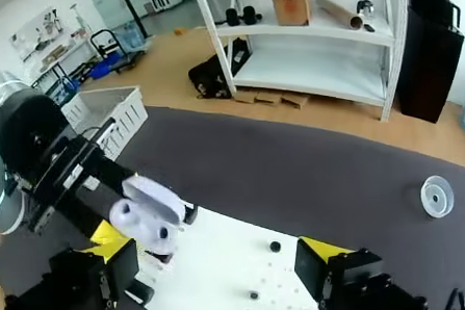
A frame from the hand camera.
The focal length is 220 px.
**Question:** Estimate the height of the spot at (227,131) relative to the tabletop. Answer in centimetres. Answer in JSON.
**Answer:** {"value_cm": 0.0}

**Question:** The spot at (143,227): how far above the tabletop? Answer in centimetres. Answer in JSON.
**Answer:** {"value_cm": 14.5}

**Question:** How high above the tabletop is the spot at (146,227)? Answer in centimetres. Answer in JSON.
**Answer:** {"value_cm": 14.4}

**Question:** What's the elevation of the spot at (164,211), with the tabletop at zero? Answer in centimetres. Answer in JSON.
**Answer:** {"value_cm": 14.2}

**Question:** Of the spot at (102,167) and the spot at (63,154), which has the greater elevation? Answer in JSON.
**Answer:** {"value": "spot at (63,154)"}

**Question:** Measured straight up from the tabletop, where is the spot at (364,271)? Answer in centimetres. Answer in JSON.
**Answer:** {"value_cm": 17.8}

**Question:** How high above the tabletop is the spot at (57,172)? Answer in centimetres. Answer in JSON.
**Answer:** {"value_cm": 17.2}

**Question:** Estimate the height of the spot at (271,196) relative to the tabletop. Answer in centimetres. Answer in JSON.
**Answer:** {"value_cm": 0.0}

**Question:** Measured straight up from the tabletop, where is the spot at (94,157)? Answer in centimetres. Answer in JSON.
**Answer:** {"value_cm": 15.8}

